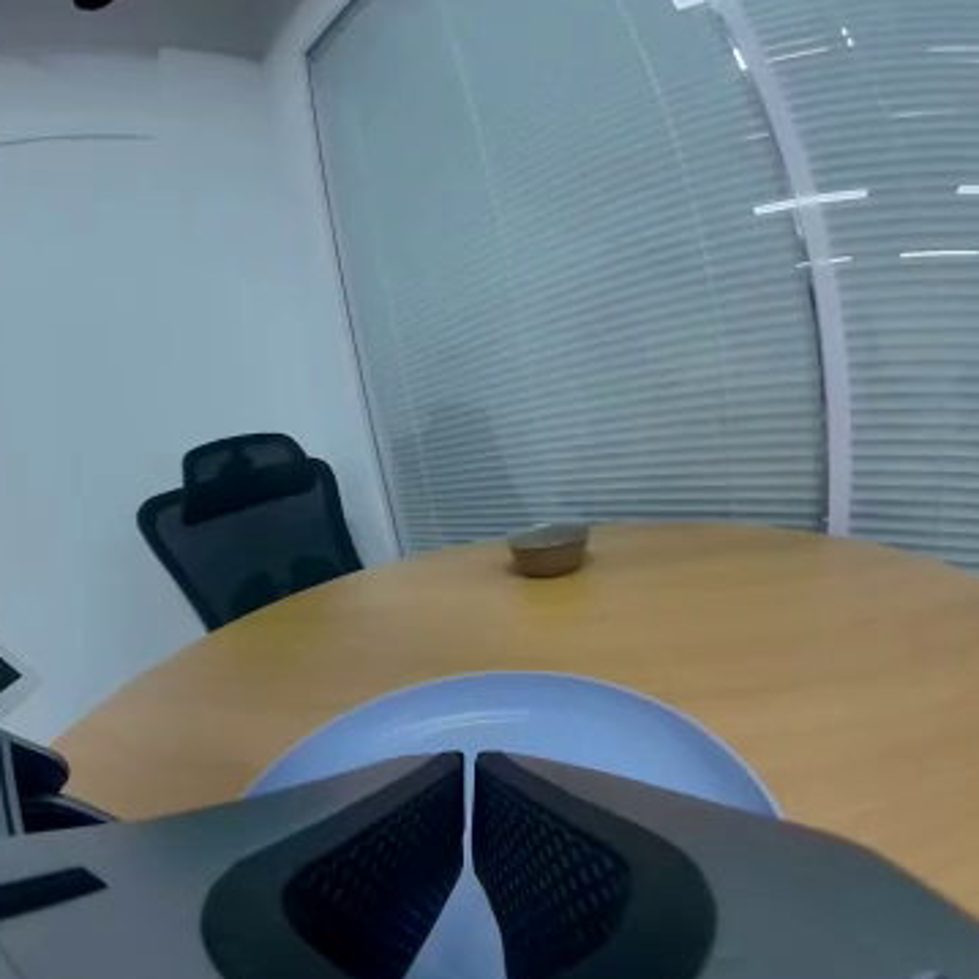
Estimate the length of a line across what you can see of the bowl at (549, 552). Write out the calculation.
True span ≈ 9.2 cm
Opposite edges: (511, 550), (584, 550)
Span in the image = 584 - 511 = 73 px
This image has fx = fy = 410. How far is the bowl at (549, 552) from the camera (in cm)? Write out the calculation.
Depth = focal length × true span / span in the image = 410 × 9.2 / 73 = 51.7 cm
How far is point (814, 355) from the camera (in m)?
0.472
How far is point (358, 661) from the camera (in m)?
0.389
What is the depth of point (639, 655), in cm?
31.4
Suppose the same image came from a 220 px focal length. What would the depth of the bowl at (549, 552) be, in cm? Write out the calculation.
Depth = focal length × true span / span in the image = 220 × 9.2 / 73 = 27.7 cm
